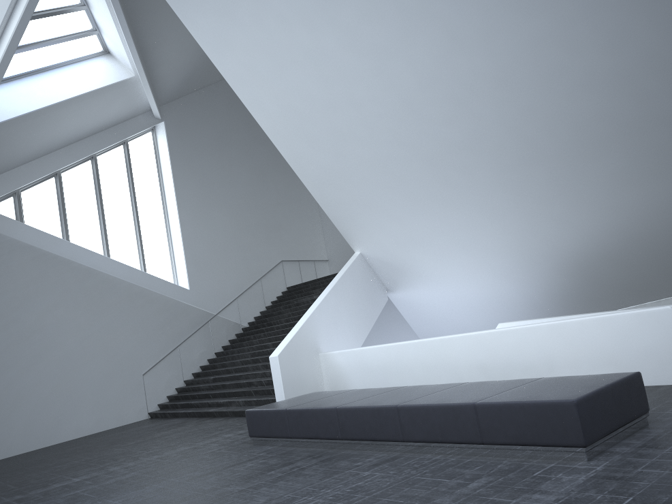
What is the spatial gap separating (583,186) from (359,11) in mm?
5008

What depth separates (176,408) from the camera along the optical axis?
1717 cm

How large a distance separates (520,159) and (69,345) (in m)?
12.3

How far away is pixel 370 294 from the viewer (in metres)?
18.1

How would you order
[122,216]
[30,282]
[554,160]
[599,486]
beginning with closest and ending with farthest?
[599,486] < [554,160] < [30,282] < [122,216]

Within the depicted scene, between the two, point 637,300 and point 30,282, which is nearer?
point 637,300

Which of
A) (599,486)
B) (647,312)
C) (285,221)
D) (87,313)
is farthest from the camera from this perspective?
(285,221)

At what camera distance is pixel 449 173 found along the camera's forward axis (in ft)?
41.1

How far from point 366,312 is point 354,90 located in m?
7.62

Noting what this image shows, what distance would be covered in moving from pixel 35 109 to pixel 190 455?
9.73 meters

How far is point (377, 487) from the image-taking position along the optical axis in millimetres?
5928

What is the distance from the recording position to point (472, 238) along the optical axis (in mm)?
14278

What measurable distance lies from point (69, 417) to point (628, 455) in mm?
14124

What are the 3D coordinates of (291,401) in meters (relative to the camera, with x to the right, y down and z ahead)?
(-0.72, 2.43, 9.82)

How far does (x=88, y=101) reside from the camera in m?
16.5

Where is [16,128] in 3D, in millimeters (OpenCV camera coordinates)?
(-7693, -2977, 14578)

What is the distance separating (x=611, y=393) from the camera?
6045 millimetres

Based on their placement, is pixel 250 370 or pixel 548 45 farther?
pixel 250 370

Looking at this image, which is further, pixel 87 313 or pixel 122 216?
pixel 122 216

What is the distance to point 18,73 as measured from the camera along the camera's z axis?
14.9m

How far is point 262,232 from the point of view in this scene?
23.8 m

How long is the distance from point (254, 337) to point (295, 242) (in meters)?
6.66

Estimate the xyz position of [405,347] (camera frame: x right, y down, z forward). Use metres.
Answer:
(1.41, 1.93, 12.23)
